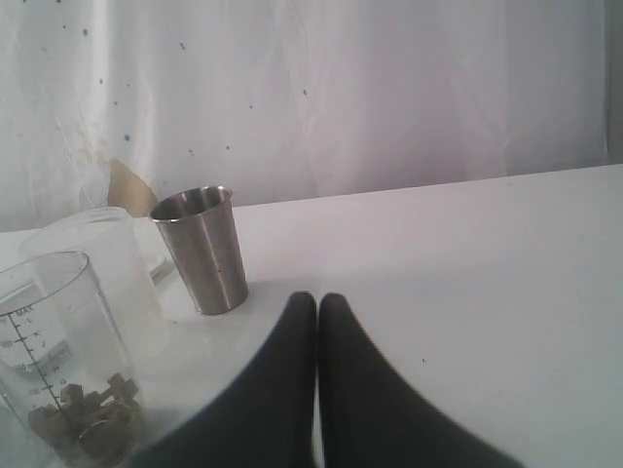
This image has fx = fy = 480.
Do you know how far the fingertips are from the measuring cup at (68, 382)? The gap is 26.6 cm.
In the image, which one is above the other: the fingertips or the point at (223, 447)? The fingertips appear above the point at (223, 447) in the image.
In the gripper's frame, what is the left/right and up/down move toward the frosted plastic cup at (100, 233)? To center the frosted plastic cup at (100, 233) on the tool axis, the gripper moves 18.9 cm to the left and 9.7 cm down.
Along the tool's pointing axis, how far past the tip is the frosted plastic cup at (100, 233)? 30.6 cm ahead.
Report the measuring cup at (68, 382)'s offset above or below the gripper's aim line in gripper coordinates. The up/down offset of the measuring cup at (68, 382) from the tool axis, in the gripper's frame, is 14.2 cm down.
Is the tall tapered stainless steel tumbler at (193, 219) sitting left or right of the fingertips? Should be left.
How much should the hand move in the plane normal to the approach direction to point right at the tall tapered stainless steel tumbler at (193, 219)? It's 11.1 cm to the left and 9.4 cm down in the gripper's frame.
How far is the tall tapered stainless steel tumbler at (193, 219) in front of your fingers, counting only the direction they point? Approx. 33.2 cm.
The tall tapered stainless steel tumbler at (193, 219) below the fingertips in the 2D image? No.
